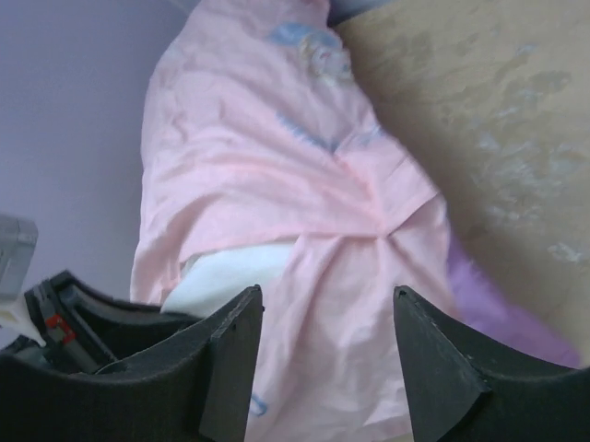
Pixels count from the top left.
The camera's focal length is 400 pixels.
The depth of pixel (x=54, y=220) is 65.1 cm.
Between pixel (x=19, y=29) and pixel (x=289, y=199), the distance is 57.2 cm.
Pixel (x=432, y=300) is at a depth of 23.4 cm.
